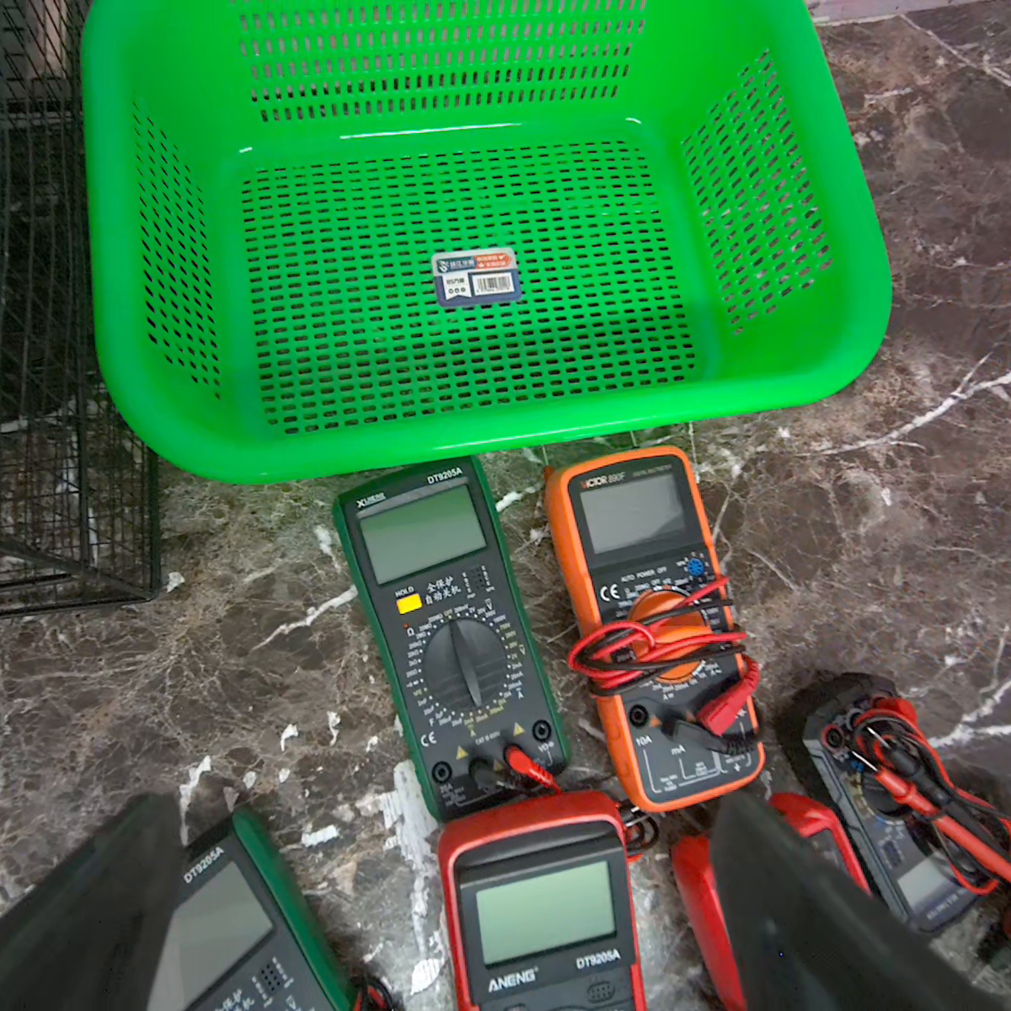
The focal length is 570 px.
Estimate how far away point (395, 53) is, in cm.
32.9
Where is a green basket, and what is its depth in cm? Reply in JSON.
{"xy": [484, 437], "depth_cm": 24.5}
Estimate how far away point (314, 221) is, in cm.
35.6
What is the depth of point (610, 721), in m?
0.292
